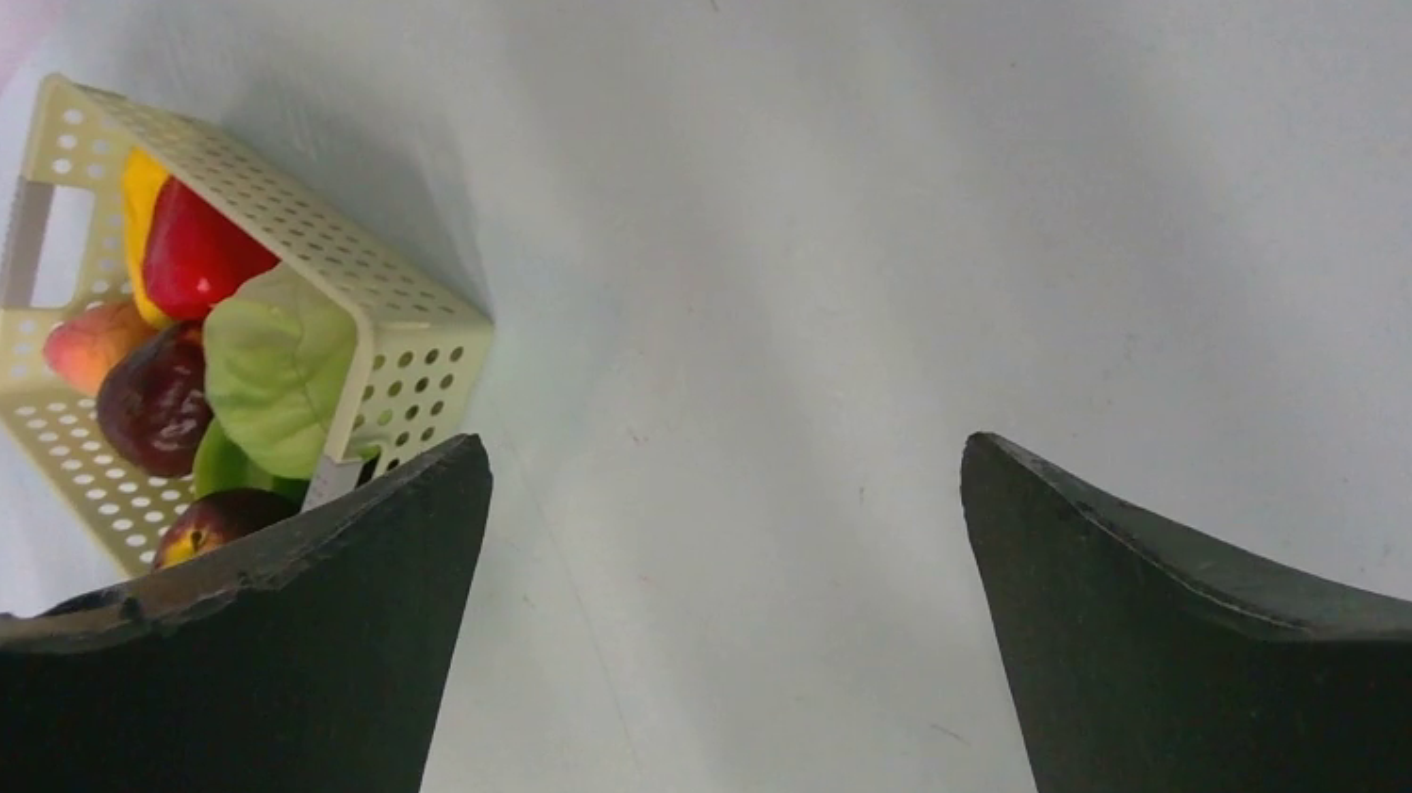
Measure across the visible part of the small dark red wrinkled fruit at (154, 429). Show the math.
True size ≈ 7.1 cm
Edge pixels: (144, 346), (161, 475)
Size in pixels = √((161 − 144)² + (475 − 346)²) = 130 px
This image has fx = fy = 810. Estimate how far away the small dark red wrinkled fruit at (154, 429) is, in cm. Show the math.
Depth = focal length × true size / size in pixels = 810 × 7.1 / 130 = 44.2 cm
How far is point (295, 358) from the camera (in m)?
0.335
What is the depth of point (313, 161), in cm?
45.5
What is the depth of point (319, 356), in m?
0.338
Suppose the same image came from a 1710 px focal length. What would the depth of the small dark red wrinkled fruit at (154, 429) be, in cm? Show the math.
Depth = focal length × true size / size in pixels = 1710 × 7.1 / 130 = 93.4 cm
